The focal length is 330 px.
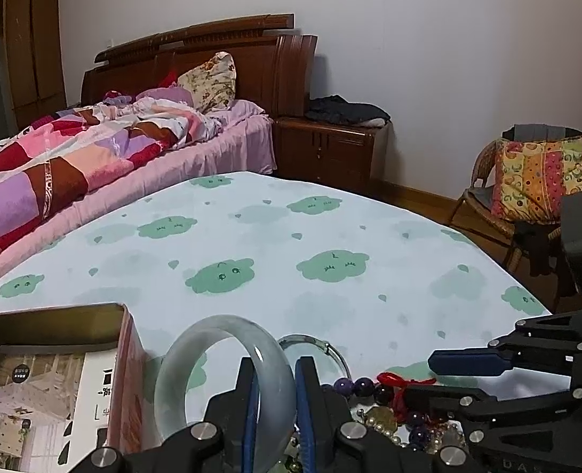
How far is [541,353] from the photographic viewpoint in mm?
136

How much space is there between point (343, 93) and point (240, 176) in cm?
153.7

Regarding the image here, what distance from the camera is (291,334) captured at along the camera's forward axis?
9.52 inches

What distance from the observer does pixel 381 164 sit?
1.725 meters

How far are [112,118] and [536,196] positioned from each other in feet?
5.875

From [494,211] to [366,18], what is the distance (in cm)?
129.9

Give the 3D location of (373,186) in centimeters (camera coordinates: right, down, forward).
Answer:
(42.8, -26.7, 167.4)

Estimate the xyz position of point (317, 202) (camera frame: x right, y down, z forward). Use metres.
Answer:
(0.034, -0.044, 0.422)

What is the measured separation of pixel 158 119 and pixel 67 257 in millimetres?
1130

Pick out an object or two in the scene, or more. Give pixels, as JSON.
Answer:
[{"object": "pale jade bangle", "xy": [217, 373]}]

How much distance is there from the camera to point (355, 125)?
155.5cm

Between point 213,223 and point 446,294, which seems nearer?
point 446,294

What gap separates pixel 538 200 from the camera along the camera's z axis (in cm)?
82.4

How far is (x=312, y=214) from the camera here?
1.296 ft

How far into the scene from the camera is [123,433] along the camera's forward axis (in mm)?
134

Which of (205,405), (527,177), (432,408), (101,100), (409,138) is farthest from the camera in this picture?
(101,100)

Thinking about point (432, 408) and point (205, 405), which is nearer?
point (432, 408)

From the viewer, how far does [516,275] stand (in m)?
0.805
